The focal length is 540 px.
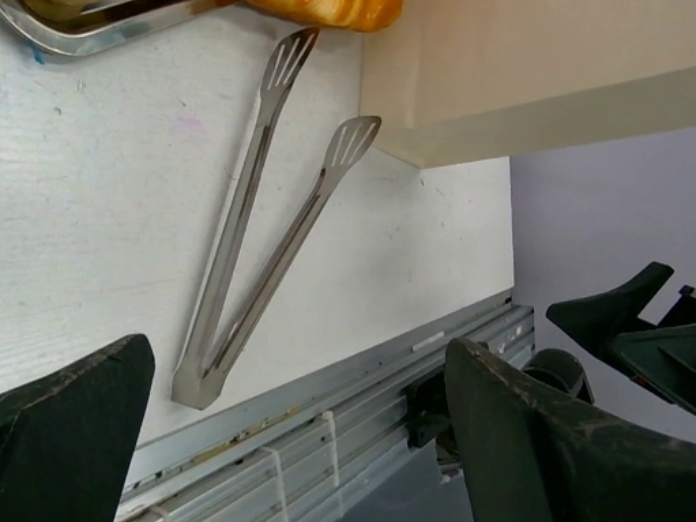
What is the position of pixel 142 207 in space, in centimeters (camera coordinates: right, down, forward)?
(-12.0, -3.1, 30.7)

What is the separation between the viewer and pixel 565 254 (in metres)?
0.827

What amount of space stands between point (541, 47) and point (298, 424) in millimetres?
332

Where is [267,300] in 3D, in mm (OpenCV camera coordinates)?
(-57, 28, 376)

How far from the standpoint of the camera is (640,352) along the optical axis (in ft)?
1.278

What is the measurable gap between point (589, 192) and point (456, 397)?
74.7 cm

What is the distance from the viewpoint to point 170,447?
0.324 m

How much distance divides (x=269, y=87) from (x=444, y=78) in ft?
0.471

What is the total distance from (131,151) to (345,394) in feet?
0.915

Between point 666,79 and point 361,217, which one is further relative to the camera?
point 361,217

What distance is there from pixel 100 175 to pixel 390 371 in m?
0.347

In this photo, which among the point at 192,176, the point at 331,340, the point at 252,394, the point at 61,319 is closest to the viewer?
the point at 61,319

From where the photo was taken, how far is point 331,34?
1.497 ft

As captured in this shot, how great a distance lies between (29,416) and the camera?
8.6 cm

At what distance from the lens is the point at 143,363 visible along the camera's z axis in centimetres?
14.3

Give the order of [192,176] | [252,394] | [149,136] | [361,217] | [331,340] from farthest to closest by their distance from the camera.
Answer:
[361,217]
[331,340]
[252,394]
[192,176]
[149,136]

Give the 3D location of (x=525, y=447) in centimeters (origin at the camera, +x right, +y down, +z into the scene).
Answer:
(3.1, 3.2, 9.3)

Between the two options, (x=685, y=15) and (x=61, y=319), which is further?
(x=685, y=15)

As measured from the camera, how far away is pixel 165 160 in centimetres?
32.0

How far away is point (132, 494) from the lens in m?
0.301

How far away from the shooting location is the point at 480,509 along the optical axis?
0.384 ft

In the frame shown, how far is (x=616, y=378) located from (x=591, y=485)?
836 millimetres
